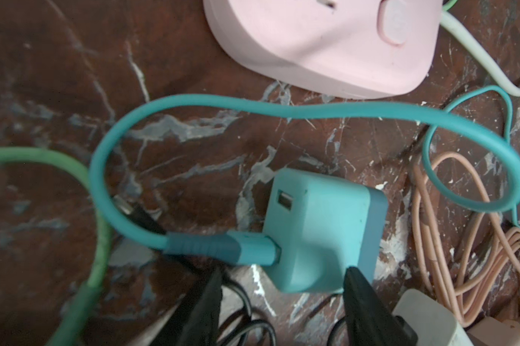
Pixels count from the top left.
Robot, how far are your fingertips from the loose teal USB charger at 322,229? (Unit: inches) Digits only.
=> 1.0
